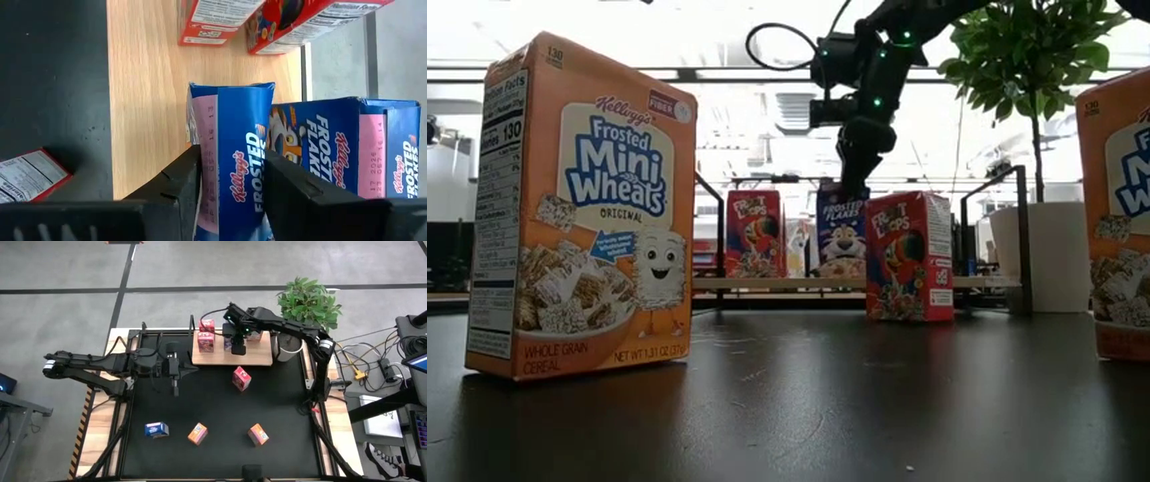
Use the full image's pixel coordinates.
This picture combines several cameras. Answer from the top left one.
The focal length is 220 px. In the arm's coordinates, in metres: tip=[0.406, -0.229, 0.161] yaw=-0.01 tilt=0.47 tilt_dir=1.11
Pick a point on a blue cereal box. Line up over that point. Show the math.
Blue cereal box: at (235, 134)
Going straight down, the gripper lands at: (233, 156)
Error right in the image ≈ -0.007 m
Error up in the image ≈ 0.011 m
Image right, in the arm's axes = (cos(yaw), sin(yaw)) = (cos(-0.01), sin(-0.01)) = (1.000, -0.010)
Image up, in the arm's axes = (-sin(yaw), cos(yaw)) = (0.010, 1.000)
Move = error right * image right + error up * image up = -0.007 * (1.000, -0.010) + 0.011 * (0.010, 1.000) = (-0.007, 0.011) m
New position = tip + move = (0.406, -0.229) + (-0.007, 0.011) = (0.399, -0.218) m
Distance to move = sqrt((-0.007)^2 + 0.011^2) = 0.013 m
Lined up before the move (within 0.02 m)? 0.013 < 0.02, so yes
